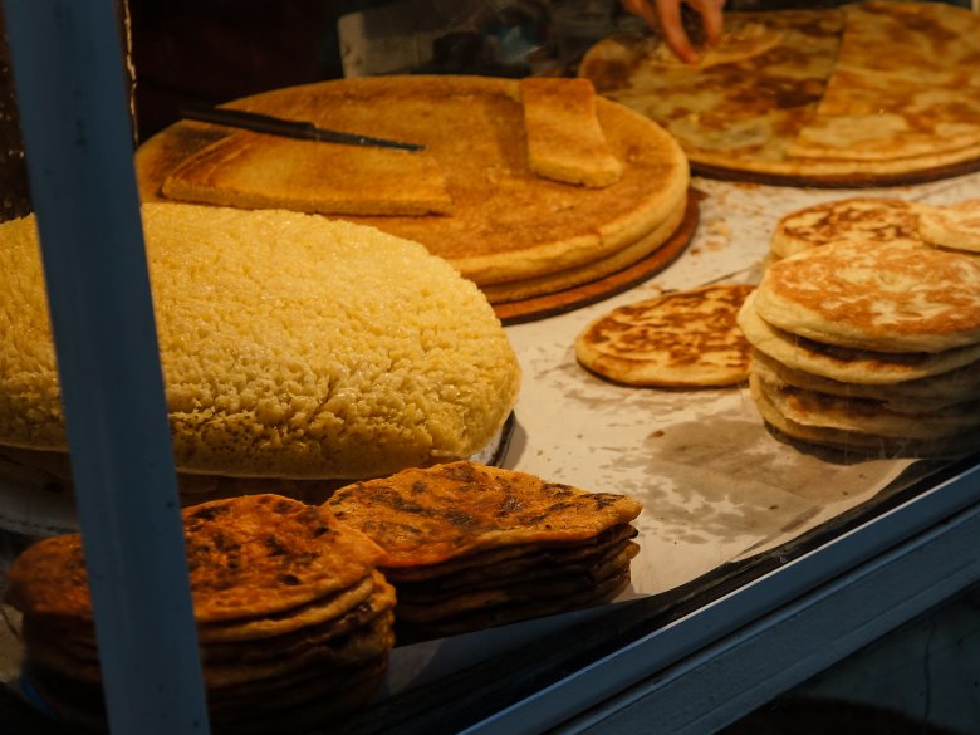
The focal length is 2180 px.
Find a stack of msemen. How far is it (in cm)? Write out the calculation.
Position in the image: (489, 545)
Endpoints: (326, 505), (635, 553)
Span in pixels = √((635 − 326)² + (553 − 505)²) = 313 px
True span ≈ 16.8 cm
Distance = focal length × true span / span in pixels = 2180 × 16.8 / 313 = 117.0 cm
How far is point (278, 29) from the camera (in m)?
1.674
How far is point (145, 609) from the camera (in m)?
1.021
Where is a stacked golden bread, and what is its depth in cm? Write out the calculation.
Position in the image: (465, 181)
Endpoints: (145, 143), (684, 196)
Span in pixels = √((684 − 145)² + (196 − 143)²) = 542 px
True span ≈ 39.7 cm
Distance = focal length × true span / span in pixels = 2180 × 39.7 / 542 = 159.7 cm
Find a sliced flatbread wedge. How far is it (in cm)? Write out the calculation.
Position in the image: (567, 132)
Endpoints: (535, 78), (597, 186)
Span in pixels = √((597 − 535)² + (186 − 78)²) = 125 px
True span ≈ 9.5 cm
Distance = focal length × true span / span in pixels = 2180 × 9.5 / 125 = 165.7 cm
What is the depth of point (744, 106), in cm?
180.3
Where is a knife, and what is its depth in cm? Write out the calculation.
Position in the image: (284, 127)
Endpoints: (181, 109), (420, 150)
Span in pixels = √((420 − 181)² + (150 − 109)²) = 242 px
True span ≈ 18.0 cm
Distance = focal length × true span / span in pixels = 2180 × 18.0 / 242 = 162.1 cm
